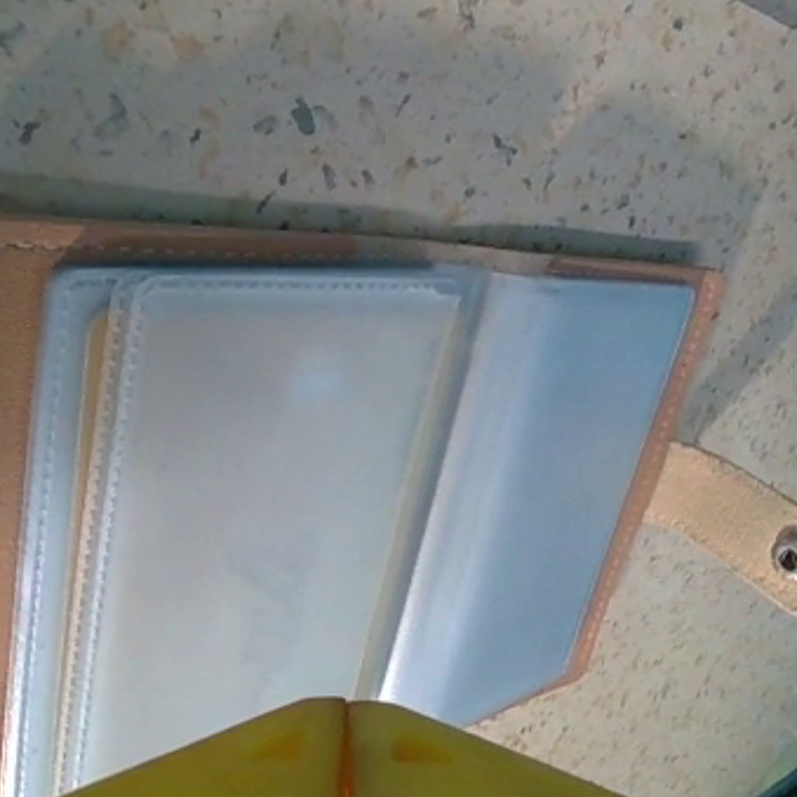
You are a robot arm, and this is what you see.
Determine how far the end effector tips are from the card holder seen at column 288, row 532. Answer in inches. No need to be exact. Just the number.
2
